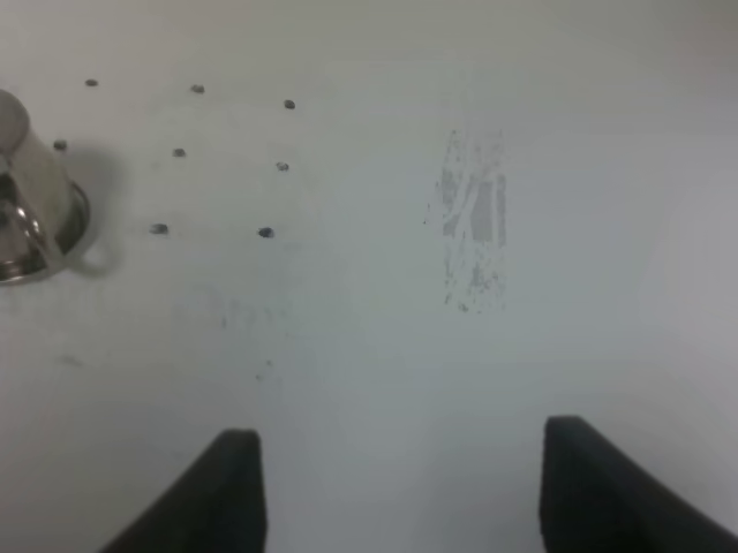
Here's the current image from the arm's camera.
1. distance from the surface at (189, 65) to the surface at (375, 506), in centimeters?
38.2 cm
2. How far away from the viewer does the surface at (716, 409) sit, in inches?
15.8 in
